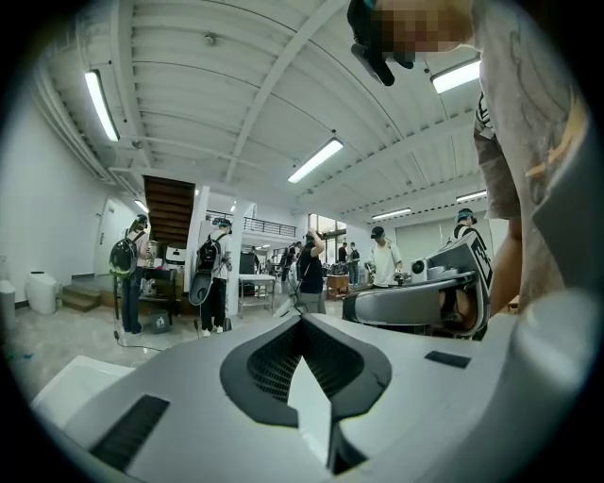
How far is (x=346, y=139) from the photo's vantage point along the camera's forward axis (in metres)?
1.764

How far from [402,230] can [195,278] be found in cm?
641.1

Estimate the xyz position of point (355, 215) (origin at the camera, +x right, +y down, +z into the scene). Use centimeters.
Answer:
(177.8, -92.0, 461.1)

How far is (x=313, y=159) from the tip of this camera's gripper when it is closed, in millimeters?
2140

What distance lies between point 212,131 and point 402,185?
3.818m

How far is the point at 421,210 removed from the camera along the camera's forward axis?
13.323 ft

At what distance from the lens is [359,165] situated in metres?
2.239

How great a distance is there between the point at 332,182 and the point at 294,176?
0.909m

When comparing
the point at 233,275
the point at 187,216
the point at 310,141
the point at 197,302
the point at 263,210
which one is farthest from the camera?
the point at 263,210

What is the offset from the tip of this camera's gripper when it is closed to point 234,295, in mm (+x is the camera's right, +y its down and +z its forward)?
(-1327, 977, 2404)

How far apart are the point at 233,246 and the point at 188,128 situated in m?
2.157

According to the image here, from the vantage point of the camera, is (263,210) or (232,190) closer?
(232,190)

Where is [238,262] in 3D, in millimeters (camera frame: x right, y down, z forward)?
(-1269, 396, 2653)

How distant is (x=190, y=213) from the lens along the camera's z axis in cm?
309.3

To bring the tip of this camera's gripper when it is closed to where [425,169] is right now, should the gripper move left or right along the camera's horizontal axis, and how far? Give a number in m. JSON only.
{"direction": "right", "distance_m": 2.373}

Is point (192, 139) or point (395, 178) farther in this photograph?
point (395, 178)

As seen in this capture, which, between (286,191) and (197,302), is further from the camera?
(286,191)

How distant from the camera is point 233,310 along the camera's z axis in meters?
2.470

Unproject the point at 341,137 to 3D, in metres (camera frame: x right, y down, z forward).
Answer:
(0.552, -1.519, 1.737)

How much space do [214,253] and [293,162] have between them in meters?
1.989

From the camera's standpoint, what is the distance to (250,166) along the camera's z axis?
8.027ft

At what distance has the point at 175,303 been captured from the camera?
1875 mm

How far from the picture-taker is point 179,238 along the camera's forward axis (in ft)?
11.178

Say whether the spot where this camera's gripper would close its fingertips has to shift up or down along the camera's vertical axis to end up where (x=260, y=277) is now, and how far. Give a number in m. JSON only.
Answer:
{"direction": "down", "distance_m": 0.663}

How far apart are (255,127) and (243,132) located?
21.7cm

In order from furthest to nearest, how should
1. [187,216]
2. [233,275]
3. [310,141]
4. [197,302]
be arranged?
[187,216]
[233,275]
[310,141]
[197,302]

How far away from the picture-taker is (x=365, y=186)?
9.953 ft
